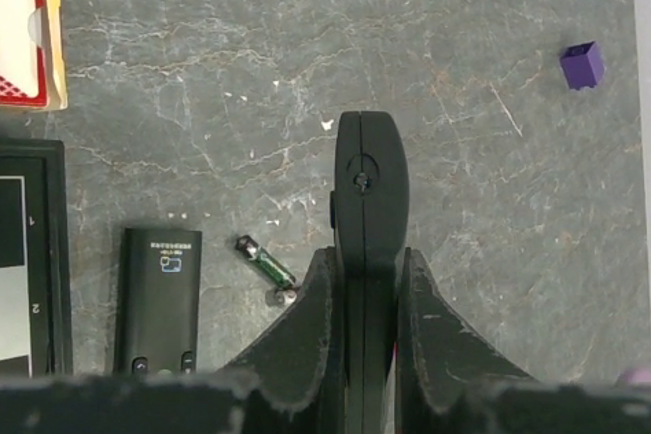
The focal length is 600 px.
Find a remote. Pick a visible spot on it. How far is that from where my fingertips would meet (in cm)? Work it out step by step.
Where the fingertips would meet: at (374, 260), depth ≈ 14.9 cm
Remote: at (160, 252), depth ≈ 28.3 cm
Forward = object depth - fingertip depth = 28.3 - 14.9 = 13.4 cm
Right of the fingertips ≈ -10.4 cm
Down from the fingertips ≈ 1.3 cm
Distance = sqrt(forward^2 + right^2 + down^2) = sqrt(13.4^2 + (-10.4)^2 + 1.3^2) = 17.0 cm
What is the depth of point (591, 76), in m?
0.644
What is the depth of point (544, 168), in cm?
61.0
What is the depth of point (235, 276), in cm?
33.0
